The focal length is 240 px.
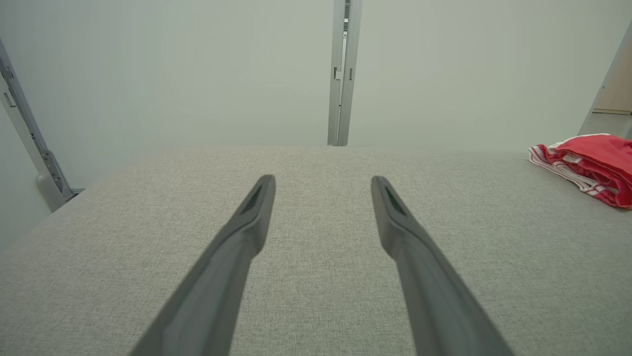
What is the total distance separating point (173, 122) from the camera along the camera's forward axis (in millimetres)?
805

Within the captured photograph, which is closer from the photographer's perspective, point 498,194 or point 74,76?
point 498,194

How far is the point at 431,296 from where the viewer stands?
0.207ft

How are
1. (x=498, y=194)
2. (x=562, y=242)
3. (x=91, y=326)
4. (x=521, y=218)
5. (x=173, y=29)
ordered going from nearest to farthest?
(x=91, y=326) < (x=562, y=242) < (x=521, y=218) < (x=498, y=194) < (x=173, y=29)

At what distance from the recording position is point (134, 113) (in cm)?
78.1

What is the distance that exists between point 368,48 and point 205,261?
2.633ft

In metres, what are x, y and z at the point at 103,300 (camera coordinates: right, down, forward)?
(-0.196, 0.121, 0.211)

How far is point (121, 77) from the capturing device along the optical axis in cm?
72.6

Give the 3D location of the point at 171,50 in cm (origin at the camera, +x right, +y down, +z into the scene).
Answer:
(-43.1, -35.6, 70.2)

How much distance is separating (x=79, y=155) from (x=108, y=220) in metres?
0.804

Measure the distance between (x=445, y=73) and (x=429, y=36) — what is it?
130mm

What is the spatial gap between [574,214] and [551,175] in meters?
0.139

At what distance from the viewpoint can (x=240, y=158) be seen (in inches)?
18.07

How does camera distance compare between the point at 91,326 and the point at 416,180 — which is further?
the point at 416,180

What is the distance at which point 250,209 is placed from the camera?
8.5 centimetres

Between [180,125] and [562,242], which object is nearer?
[562,242]

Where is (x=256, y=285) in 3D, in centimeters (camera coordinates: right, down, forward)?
(-5.7, 11.1, 23.0)

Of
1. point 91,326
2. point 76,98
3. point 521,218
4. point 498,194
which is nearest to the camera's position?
point 91,326

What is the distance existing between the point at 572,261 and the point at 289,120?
73.8cm

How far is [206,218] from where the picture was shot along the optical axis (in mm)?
304

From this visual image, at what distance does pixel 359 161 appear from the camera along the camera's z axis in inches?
17.87

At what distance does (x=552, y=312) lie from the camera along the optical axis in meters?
0.212

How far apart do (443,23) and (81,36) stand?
1076mm
